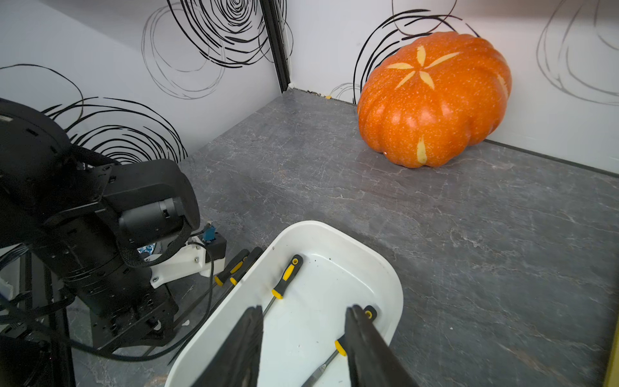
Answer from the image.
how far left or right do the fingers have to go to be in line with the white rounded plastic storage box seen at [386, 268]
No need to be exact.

9 cm right

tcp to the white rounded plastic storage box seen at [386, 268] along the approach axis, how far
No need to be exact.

12 cm

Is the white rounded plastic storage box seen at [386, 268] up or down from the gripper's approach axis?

down

